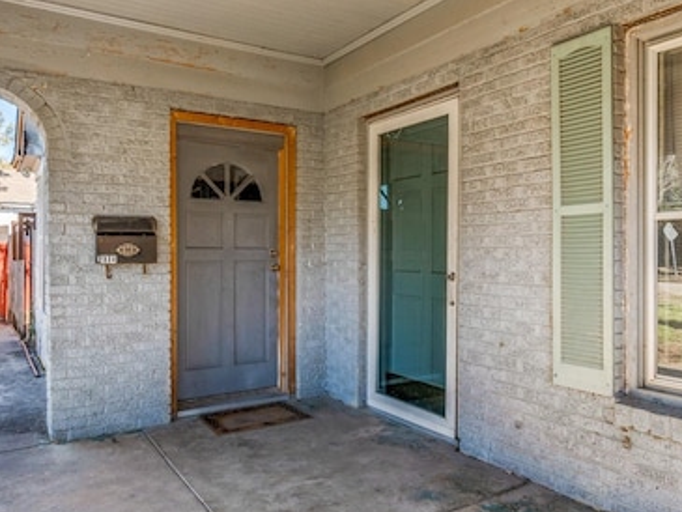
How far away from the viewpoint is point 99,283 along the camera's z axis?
404 cm

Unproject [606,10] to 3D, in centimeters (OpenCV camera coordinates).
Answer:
(135, -126, 300)

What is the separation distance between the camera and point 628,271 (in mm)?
2924

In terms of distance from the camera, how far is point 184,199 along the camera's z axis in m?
4.64

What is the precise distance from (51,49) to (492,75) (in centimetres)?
303

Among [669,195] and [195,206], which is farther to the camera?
[195,206]

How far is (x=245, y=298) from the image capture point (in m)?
4.96

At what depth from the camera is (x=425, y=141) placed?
4.27 metres

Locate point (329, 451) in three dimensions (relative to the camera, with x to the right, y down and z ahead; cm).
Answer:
(-8, 132, 373)

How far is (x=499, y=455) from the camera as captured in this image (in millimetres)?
3472

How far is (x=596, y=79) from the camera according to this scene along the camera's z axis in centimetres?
299

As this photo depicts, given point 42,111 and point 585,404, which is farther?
point 42,111

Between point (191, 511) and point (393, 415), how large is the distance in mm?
2002

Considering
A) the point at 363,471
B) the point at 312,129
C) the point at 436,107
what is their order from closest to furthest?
1. the point at 363,471
2. the point at 436,107
3. the point at 312,129

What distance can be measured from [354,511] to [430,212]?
7.31 ft

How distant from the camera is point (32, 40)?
3.85 m

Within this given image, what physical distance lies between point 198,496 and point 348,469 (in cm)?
92

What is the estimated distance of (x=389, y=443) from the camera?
12.8 ft

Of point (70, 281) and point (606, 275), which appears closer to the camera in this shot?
point (606, 275)

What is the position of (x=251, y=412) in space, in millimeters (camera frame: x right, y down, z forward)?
(-754, 1304, 4579)

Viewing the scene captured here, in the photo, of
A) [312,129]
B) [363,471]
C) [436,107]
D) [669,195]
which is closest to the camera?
[669,195]

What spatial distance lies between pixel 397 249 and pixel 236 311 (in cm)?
152

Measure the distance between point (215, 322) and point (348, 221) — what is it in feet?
4.76
